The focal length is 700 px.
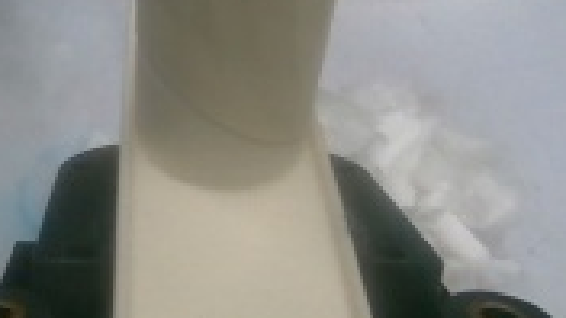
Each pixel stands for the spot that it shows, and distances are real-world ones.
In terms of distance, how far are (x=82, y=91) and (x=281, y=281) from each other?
16.7 cm

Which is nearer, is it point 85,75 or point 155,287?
point 155,287

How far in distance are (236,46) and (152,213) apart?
2.3 centimetres

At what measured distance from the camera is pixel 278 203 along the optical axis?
0.300ft

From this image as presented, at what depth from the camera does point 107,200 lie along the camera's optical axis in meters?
0.090

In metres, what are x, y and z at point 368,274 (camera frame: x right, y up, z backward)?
(0.010, -0.014, -0.085)

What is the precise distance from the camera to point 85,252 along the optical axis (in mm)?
80

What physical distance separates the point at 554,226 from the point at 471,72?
2.92 inches

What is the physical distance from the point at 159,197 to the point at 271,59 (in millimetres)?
22

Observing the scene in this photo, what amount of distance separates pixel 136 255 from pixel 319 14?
3.7 cm

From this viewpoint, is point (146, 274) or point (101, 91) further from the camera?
point (101, 91)

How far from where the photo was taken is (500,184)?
250 mm

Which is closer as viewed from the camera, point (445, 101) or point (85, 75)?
point (85, 75)

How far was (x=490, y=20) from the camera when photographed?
1.043ft

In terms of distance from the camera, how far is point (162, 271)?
0.263 feet

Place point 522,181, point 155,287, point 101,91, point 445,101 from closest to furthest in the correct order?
point 155,287
point 101,91
point 522,181
point 445,101

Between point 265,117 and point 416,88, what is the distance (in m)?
0.188

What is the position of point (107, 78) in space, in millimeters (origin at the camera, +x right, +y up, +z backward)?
(-61, 28, -237)

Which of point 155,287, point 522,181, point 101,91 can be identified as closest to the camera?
point 155,287

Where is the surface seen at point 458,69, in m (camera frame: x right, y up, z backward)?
(0.066, 0.035, -0.289)

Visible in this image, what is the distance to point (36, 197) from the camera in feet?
0.645

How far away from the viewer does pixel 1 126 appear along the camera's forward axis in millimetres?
211

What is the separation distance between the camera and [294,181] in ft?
0.312
